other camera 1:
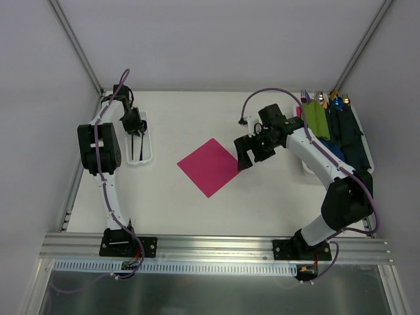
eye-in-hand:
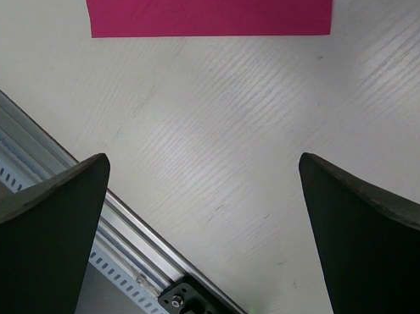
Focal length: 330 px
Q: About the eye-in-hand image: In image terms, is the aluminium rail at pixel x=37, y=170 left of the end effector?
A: yes
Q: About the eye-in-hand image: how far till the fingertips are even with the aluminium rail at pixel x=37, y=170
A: 12.9 cm.
